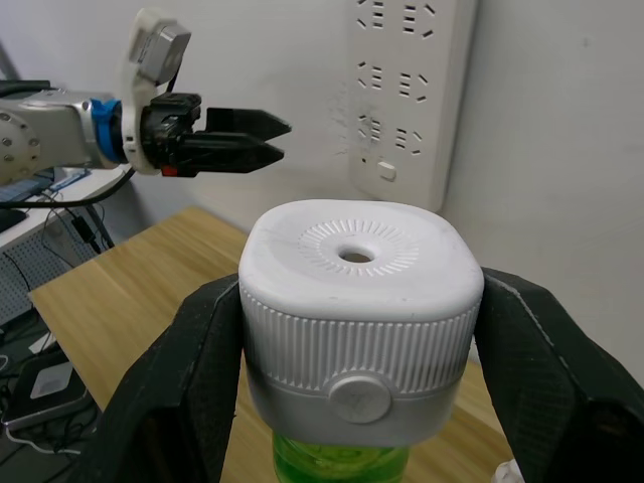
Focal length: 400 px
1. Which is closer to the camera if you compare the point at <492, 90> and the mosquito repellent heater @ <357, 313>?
mosquito repellent heater @ <357, 313>
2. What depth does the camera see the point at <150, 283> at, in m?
0.568
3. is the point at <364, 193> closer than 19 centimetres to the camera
no
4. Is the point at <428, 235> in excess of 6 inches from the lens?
no
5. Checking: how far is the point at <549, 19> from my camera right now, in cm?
22.4
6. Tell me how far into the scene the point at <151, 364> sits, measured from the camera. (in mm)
63
